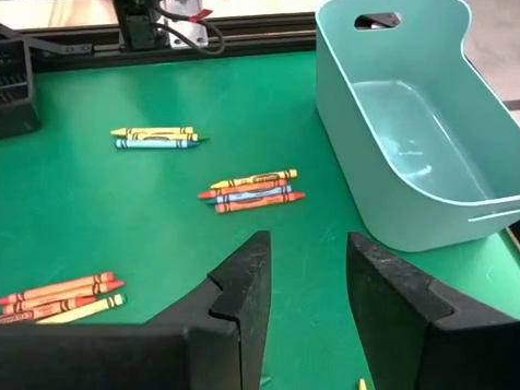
(1) How far do I shift left or right to line up with the teal bin seen at (427, 127)? Reply in plain English.
Solution: Approximately 6.8 in right.
(2) How much approach distance remains between the fingertips and the teal bin seen at (427, 127)? Reply in plain English.
Solution: Around 13.8 in to go.
